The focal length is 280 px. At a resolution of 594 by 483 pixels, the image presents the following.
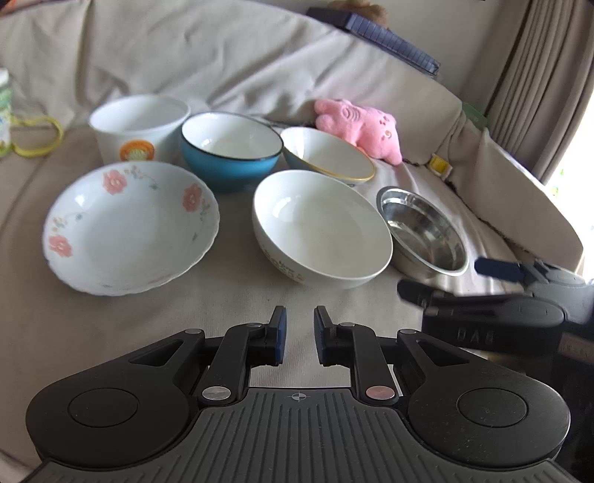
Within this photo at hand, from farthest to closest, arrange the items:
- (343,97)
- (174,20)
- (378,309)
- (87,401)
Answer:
(343,97)
(174,20)
(378,309)
(87,401)

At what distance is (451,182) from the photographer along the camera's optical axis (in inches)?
30.62

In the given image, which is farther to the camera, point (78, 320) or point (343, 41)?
point (343, 41)

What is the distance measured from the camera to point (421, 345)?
0.085m

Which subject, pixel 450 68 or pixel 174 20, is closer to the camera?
pixel 174 20

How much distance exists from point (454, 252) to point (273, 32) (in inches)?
22.24

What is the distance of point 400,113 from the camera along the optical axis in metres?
0.712

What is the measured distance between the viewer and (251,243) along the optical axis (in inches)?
12.48

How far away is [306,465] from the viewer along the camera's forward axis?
39 millimetres

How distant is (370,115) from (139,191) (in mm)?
544

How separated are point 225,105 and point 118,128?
0.877 feet

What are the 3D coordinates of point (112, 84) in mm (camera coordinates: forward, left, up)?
(414, 391, 338)

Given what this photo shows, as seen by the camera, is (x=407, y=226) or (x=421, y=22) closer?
(x=407, y=226)

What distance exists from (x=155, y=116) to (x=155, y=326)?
1.048 ft

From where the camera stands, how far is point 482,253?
51.5 centimetres

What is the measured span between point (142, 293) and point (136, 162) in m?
0.165

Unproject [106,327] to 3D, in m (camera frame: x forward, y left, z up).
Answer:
(0.192, 0.167, -0.071)

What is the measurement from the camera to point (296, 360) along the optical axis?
24.1 centimetres

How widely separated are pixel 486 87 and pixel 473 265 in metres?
0.945

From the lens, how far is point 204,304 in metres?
0.245

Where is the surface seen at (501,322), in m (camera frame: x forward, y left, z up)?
(0.120, -0.114, -0.043)

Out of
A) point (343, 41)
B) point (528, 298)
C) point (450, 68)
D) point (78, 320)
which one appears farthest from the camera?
point (450, 68)

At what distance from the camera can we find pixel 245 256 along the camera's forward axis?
0.302 meters
